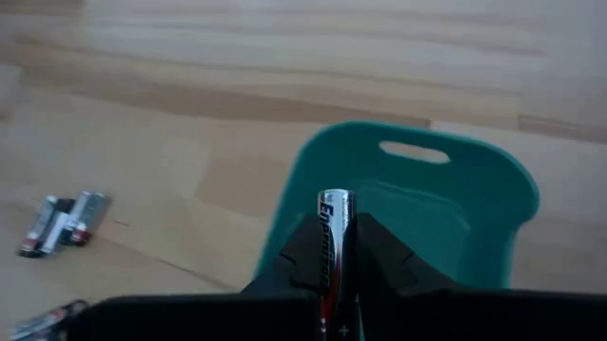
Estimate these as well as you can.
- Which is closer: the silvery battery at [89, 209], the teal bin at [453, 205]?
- The teal bin is nearer the lens.
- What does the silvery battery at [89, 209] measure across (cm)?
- 2.2 cm, roughly.
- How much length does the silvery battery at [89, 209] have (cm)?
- I make the silvery battery at [89, 209] about 4.3 cm.
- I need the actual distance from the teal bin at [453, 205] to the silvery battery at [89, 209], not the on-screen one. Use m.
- Just about 0.263 m.
